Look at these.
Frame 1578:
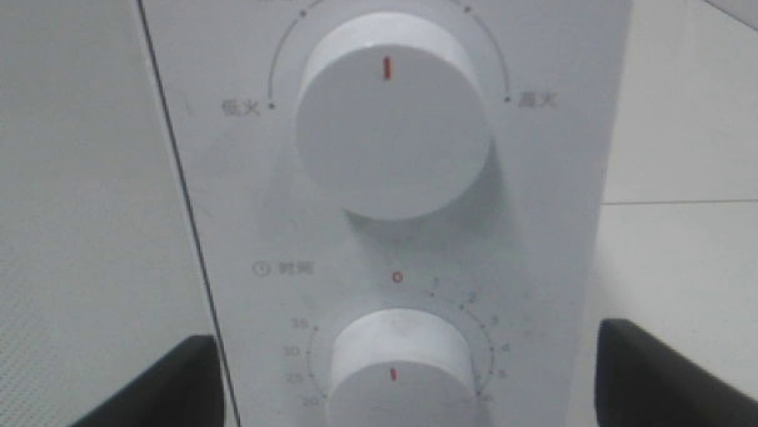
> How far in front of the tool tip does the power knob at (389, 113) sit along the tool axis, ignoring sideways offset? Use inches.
0.4 in.
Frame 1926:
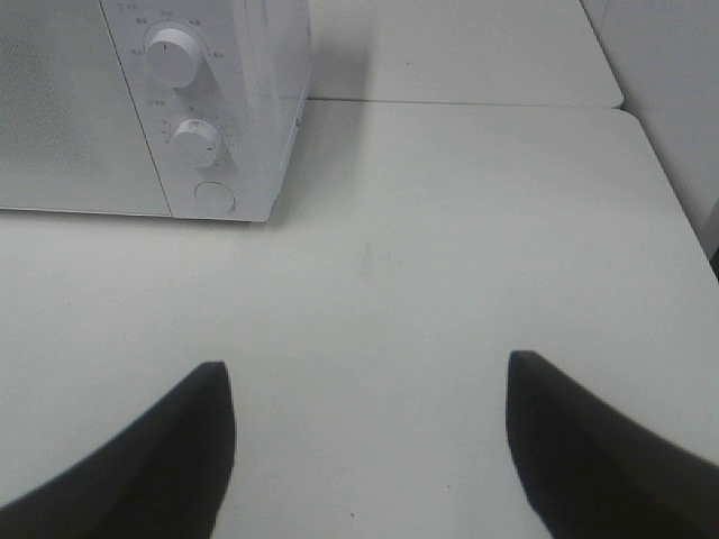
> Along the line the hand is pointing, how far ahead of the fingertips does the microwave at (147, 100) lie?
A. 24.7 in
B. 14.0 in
B
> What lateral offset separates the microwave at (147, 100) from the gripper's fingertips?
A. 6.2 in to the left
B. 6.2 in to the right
A
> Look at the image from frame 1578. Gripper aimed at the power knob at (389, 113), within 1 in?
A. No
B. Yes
A
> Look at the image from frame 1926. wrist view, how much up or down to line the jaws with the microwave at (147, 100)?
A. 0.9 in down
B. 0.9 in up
B
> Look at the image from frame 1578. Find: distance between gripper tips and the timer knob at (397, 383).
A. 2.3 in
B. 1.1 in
B
